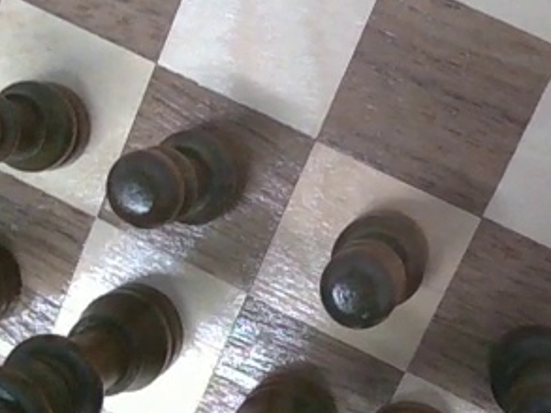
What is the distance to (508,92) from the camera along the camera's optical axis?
115mm

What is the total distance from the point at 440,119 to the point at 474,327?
0.116 ft

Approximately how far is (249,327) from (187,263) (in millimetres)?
16

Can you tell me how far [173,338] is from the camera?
5.16 inches

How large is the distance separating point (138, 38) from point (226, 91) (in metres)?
0.02

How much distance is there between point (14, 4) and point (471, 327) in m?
0.10

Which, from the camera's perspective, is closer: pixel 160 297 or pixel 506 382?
pixel 506 382

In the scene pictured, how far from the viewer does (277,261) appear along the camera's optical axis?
12.9 cm

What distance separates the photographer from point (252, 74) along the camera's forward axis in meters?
0.13

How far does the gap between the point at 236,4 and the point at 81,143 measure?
3.6 cm

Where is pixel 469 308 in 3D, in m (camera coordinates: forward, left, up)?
(0.121, -0.033, -0.017)

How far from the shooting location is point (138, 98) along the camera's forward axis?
131 mm

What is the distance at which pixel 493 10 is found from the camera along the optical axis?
0.374ft

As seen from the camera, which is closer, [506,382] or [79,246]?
[506,382]

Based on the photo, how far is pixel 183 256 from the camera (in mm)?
133

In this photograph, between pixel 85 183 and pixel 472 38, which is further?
pixel 85 183

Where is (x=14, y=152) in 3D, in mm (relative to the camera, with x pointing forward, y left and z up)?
(121, 40, 8)

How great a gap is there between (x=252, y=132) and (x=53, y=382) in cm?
5.1

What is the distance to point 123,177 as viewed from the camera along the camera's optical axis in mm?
105

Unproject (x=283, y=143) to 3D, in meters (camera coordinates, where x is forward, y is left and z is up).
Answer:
(0.126, -0.002, 0.011)

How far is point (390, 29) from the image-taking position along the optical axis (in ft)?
0.39
